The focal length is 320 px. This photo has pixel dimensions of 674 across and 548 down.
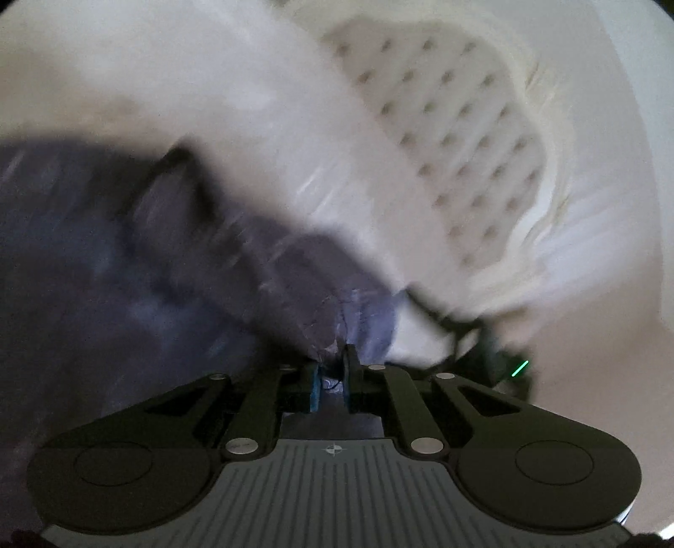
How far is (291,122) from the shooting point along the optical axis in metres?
0.523

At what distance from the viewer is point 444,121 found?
1.079 metres

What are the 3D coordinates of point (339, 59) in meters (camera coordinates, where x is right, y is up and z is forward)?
(0.019, 0.899, 1.031)

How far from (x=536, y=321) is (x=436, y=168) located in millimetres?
1016

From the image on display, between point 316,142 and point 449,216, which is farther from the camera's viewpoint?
point 449,216

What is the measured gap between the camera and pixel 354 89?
101.6 cm

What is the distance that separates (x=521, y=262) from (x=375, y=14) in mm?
1286

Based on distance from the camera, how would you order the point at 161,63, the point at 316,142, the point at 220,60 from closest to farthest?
1. the point at 161,63
2. the point at 220,60
3. the point at 316,142

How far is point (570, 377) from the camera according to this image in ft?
4.293

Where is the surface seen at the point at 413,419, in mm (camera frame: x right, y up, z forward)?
(20, -34, 71)

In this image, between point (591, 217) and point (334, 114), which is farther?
point (591, 217)

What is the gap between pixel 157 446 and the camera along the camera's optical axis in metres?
0.056

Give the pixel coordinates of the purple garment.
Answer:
(127,253)

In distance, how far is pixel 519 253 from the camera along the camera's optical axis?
1.287 metres

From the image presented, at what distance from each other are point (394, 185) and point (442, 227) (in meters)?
0.411

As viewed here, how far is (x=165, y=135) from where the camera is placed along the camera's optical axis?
0.241m

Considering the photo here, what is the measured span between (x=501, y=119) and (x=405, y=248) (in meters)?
0.774

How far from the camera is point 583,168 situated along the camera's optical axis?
1.015 m
